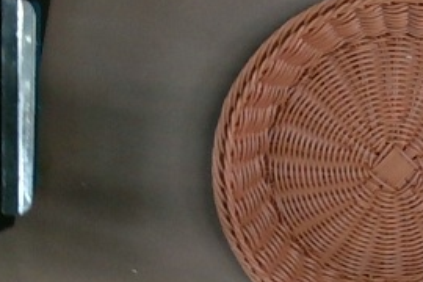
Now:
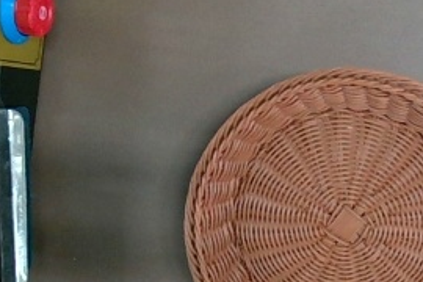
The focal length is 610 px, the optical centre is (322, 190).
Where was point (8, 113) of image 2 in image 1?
[18, 3]
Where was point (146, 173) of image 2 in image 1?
[170, 92]
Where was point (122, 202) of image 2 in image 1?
[142, 124]
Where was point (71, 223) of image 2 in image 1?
[82, 143]
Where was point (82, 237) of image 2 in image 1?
[93, 160]
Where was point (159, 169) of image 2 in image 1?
[185, 90]
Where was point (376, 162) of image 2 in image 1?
out of view
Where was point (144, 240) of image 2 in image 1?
[164, 169]
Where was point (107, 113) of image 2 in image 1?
[130, 20]
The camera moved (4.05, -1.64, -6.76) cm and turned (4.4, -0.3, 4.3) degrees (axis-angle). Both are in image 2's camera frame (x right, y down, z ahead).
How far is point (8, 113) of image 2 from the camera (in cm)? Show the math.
Match in image 1: (18, 3)
Lens distortion: small
With the camera's turn undone = (18, 3) rotated by (-4.4, 0.3, -4.3) degrees = (16, 76)
Shift in y = 76 - 113 = -37 px
Pixels from centre = 76 - 190 = -114 px
Depth = (focal length * move down - pixels from centre * move ahead) / shift = (610 * (-1.64) - (-114) * (-6.76)) / (-37) = (-1000.4 - 770.64) / (-37) = -1771.04 / (-37) = 47.9 cm
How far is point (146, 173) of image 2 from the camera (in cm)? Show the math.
Match in image 1: (170, 92)
Lens distortion: small
With the camera's turn undone = (170, 92) rotated by (-4.4, 0.3, -4.3) degrees = (170, 151)
Shift in x = 170 - 146 = 24 px
Pixels from centre = 170 - 322 = -152 px
Depth = (focal length * move right - pixels from centre * move ahead) / shift = (610 * 4.05 - (-152) * (-6.76)) / 24 = (2470.5 - 1027.52) / 24 = 1442.98 / 24 = 60.1 cm
